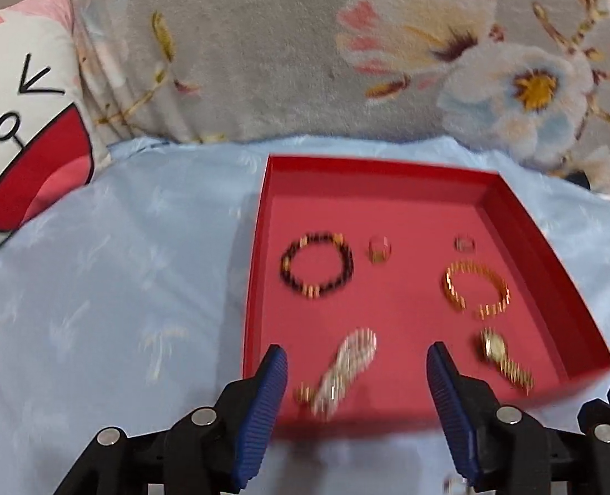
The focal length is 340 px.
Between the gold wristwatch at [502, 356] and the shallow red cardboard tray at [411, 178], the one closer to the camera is the gold wristwatch.
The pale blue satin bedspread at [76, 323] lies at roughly 22 centimeters from the camera.
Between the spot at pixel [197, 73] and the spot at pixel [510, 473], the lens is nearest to the spot at pixel [510, 473].
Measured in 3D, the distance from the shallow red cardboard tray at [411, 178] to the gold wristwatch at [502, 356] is 20 centimeters.
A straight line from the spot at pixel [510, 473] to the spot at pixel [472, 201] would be 35 centimeters long.
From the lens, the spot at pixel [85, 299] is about 24 centimeters away.
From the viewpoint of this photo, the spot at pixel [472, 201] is 35 centimeters away.
